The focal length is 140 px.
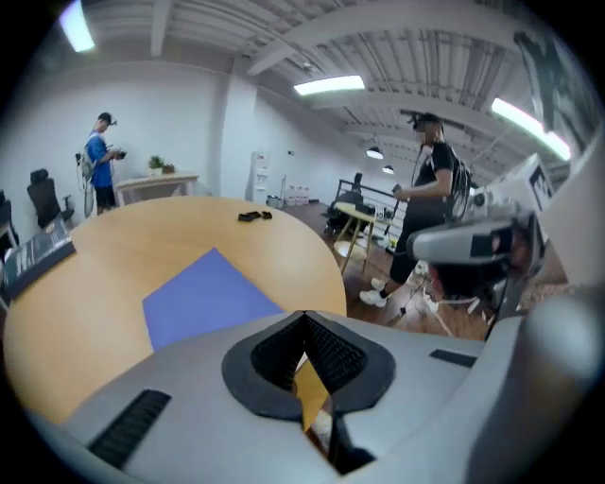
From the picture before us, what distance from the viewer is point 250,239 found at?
37.6 cm

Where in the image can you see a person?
(435, 181)

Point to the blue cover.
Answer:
(203,298)

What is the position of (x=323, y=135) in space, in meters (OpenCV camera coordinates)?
(0.616, -3.235, 3.736)

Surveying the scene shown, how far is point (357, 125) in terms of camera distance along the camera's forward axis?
12.358ft

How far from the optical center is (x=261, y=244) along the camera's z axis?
1.193 feet

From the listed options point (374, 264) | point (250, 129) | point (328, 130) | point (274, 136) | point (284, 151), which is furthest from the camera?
point (328, 130)

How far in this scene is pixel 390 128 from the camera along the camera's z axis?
319.2 centimetres

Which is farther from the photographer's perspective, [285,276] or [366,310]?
[366,310]

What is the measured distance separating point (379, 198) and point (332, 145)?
93.26 inches

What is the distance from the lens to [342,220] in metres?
2.286

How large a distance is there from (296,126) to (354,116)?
194.6cm

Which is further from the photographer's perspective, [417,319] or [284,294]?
[417,319]

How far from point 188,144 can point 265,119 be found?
164.6 centimetres

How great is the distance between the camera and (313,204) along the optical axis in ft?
14.993

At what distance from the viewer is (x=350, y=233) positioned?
107.72 inches

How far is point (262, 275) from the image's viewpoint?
26.6 cm

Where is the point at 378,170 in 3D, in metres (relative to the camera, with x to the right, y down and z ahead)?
(3.099, -2.932, 5.131)

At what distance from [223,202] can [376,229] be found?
3.197 m
